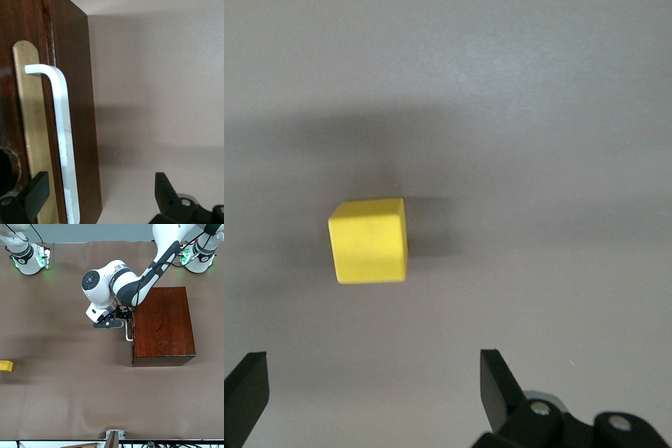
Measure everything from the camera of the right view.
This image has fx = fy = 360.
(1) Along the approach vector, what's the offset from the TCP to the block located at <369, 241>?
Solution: ~9.0 centimetres
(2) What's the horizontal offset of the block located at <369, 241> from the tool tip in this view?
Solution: left: 0.8 centimetres
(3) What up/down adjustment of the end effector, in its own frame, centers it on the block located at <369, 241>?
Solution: up: 3.9 centimetres
